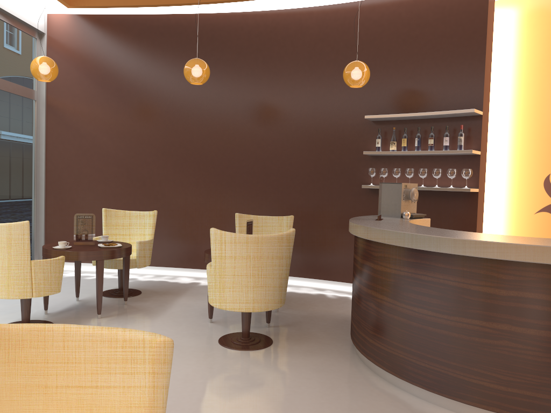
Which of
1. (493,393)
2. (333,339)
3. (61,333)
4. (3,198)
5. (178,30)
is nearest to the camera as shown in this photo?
(61,333)

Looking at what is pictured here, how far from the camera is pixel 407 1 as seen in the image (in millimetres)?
5886

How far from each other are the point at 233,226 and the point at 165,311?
2.08m

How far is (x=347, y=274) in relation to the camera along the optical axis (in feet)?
20.9

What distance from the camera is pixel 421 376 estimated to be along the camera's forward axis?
3.12 meters

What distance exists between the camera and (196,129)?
6.93m

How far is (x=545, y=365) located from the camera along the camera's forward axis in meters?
2.68

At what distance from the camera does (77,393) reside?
1.27 m

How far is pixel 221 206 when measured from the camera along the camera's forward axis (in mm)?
6910

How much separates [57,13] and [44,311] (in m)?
4.80

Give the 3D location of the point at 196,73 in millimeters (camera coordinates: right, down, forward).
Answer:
(-874, -1471, 5292)

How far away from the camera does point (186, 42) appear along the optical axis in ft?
22.6

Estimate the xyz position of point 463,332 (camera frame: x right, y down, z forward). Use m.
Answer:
(1.14, 0.77, 2.91)

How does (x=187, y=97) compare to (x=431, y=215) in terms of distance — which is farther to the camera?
(x=187, y=97)

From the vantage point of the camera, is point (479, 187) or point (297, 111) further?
point (297, 111)

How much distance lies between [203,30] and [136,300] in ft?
12.8

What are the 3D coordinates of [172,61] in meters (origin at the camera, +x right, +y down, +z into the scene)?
(-1.50, -2.11, 6.94)

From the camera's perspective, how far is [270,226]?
5.96m

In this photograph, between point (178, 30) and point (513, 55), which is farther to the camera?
point (178, 30)

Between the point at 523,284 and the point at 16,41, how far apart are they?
680 centimetres

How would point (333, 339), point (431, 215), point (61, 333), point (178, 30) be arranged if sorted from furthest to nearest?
point (178, 30)
point (431, 215)
point (333, 339)
point (61, 333)

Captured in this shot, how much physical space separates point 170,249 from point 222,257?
11.3ft

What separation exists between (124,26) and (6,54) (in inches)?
64.5
